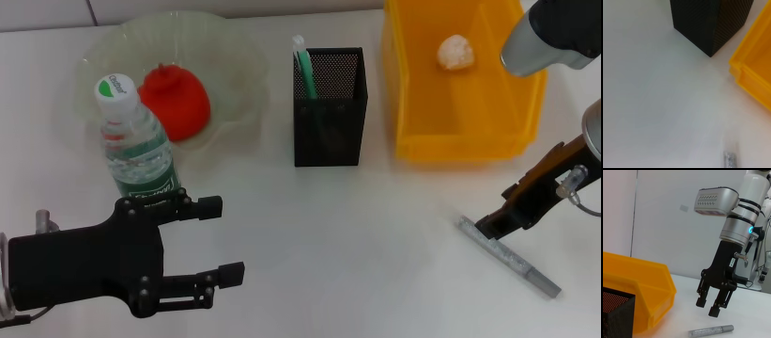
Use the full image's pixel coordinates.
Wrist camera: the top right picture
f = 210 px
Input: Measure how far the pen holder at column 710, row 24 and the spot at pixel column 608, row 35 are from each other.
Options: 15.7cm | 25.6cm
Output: 15.7cm
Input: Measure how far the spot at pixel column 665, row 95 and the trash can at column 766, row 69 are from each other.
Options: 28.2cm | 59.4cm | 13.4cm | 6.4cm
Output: 13.4cm
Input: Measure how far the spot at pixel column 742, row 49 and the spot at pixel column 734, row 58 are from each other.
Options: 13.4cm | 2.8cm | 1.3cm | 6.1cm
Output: 1.3cm
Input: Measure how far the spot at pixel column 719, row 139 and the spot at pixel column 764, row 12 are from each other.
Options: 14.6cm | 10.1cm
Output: 14.6cm
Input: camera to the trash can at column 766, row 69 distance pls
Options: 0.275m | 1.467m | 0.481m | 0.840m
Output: 0.275m
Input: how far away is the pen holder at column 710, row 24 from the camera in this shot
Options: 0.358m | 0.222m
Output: 0.222m
